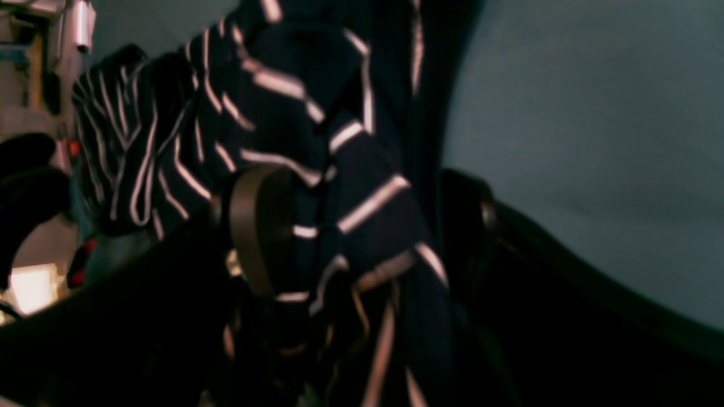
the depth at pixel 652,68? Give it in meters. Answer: 0.079 m
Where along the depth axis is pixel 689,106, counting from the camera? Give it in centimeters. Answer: 7.5 cm
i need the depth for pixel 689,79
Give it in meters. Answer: 0.075 m
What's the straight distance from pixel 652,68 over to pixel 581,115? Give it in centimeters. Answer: 1.8 cm
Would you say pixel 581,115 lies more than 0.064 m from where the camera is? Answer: yes
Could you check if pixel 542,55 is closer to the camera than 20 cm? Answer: yes
